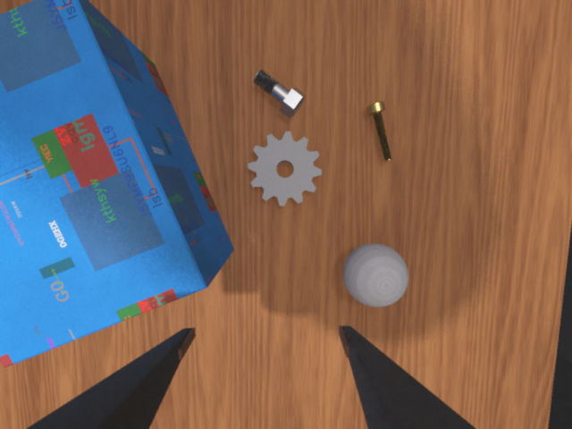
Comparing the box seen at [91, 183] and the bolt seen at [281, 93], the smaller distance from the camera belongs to the box.
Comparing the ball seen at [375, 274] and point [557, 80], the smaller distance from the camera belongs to the ball seen at [375, 274].
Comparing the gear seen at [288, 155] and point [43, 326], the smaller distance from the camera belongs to point [43, 326].
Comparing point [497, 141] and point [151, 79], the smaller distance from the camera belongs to point [151, 79].
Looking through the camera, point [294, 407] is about 21 cm away.
